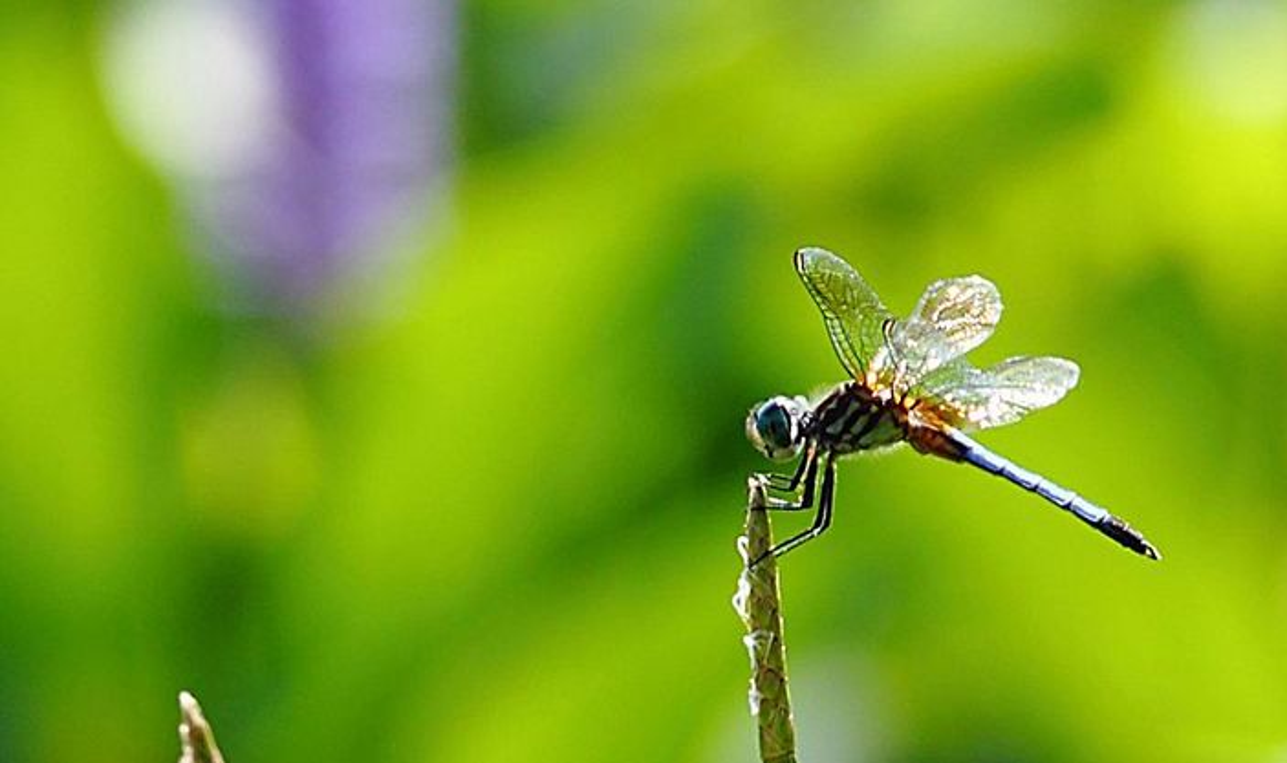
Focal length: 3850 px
**Camera distance of the dragonfly at (910,394)?
(A) 35 inches (B) 13 inches (C) 21 inches**
(B) 13 inches

